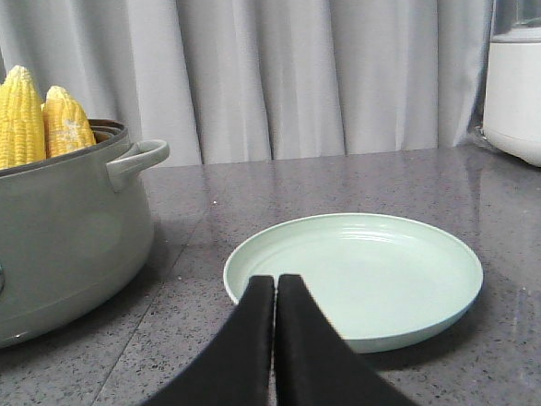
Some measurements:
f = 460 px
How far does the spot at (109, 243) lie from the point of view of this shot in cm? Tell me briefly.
35.8 centimeters, roughly.
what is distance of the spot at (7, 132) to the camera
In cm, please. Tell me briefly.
Somewhere near 38.0 centimeters.
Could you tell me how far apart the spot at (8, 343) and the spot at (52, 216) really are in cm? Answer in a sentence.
The distance is about 9.6 centimeters.
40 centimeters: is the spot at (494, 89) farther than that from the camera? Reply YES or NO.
YES
